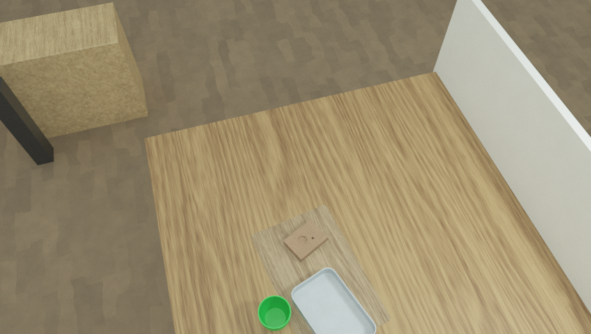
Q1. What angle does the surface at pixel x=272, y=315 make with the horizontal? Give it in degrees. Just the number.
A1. 0

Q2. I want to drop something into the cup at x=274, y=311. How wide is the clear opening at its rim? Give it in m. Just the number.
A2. 0.064

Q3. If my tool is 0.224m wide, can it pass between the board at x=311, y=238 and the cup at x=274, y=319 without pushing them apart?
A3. nope

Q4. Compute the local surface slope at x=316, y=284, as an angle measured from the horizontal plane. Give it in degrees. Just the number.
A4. 1

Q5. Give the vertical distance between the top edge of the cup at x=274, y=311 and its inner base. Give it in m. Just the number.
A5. 0.049

